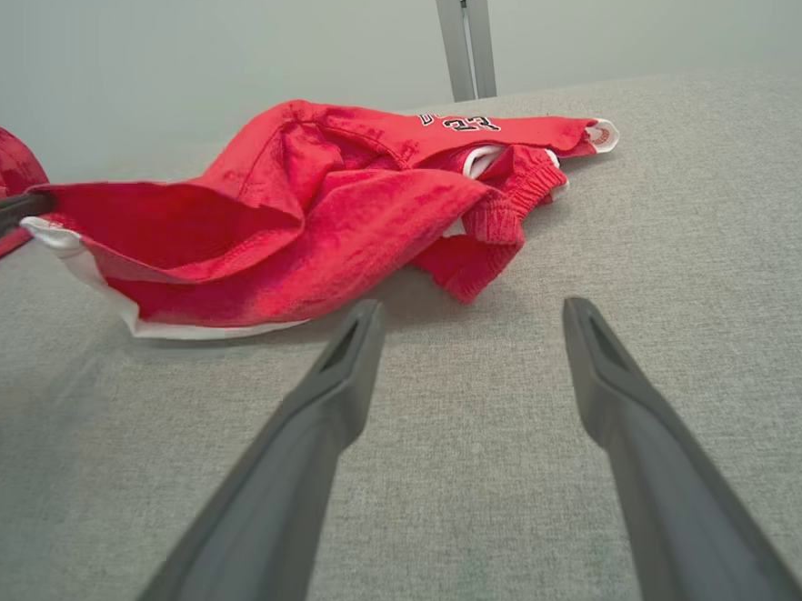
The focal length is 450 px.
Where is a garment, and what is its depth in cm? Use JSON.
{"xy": [345, 192], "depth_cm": 22.0}
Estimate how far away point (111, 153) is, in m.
0.865
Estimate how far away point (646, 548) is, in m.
0.064
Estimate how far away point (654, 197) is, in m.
0.279
